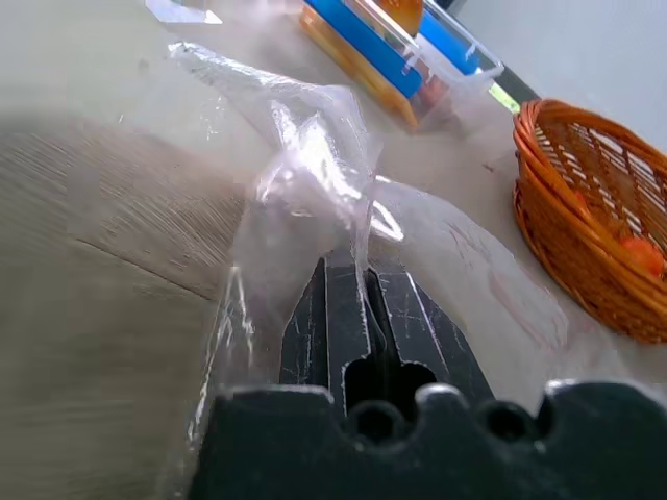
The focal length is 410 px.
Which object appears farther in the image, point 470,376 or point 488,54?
point 488,54

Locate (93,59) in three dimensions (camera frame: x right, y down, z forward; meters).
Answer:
(-0.129, -0.103, 0.220)

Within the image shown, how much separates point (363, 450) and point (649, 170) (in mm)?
471

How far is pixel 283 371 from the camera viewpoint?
6.6 centimetres

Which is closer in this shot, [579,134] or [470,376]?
[470,376]

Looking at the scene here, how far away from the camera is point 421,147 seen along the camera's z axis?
32.5cm

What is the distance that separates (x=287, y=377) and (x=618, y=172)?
462 millimetres

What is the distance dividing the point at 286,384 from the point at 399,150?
0.874 ft

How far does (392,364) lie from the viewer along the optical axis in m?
0.07

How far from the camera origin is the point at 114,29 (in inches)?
9.48

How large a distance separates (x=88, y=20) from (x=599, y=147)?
449 mm

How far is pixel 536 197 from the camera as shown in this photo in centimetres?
29.3

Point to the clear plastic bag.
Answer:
[312,167]

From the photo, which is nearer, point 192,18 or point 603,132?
point 192,18

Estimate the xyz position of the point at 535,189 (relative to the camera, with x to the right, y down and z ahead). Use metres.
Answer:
(0.148, -0.043, 0.289)

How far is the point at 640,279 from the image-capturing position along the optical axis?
0.815 ft

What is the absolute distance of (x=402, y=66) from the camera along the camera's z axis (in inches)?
12.09

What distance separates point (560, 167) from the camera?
0.40 m
